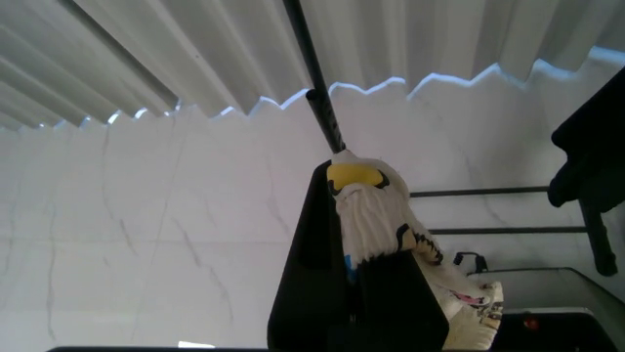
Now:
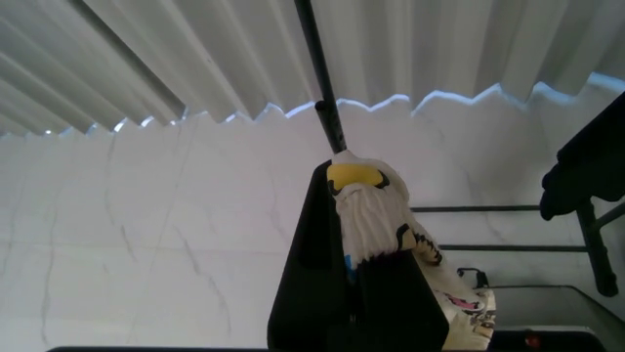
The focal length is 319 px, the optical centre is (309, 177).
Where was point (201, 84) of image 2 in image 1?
[193, 73]
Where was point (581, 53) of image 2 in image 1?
[582, 28]
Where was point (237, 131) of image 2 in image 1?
[232, 122]
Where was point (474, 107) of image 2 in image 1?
[472, 88]
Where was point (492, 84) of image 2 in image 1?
[490, 64]
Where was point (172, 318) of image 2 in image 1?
[175, 309]
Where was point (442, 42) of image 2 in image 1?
[438, 22]
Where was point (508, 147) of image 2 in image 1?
[507, 128]
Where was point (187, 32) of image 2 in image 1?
[175, 20]
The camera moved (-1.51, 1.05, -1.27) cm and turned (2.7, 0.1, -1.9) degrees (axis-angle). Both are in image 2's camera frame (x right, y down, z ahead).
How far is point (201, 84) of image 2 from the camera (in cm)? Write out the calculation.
In image 1: (193, 73)
Lens distortion: small
Corrected for the turn = (193, 73) rotated by (-2.7, -0.1, 1.9) degrees = (197, 86)
Parallax in x = 197 − 201 = -4 px, too small to triangulate
Depth ≈ 142.7 cm
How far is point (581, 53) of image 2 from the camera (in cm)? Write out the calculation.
In image 1: (582, 28)
Lens distortion: small
Corrected for the turn = (582, 28) rotated by (-2.7, -0.1, 1.9) degrees = (580, 55)
Parallax in y = 55 − 53 = 2 px, too small to triangulate
Depth ≈ 105.2 cm
